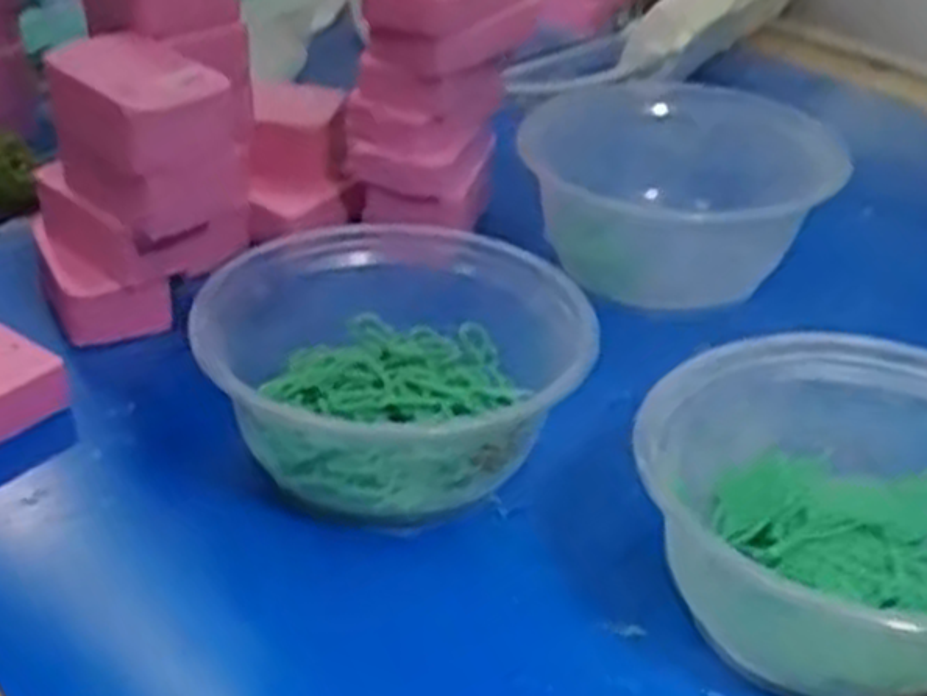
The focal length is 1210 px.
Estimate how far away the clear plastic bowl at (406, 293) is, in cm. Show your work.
Edges: (189, 344), (600, 344)
Physical span ≈ 15.4 cm
Span in the image = 600 - 189 = 411 px
Distance = focal length * physical span / span in the image = 1210 * 15.4 / 411 = 45.3 cm
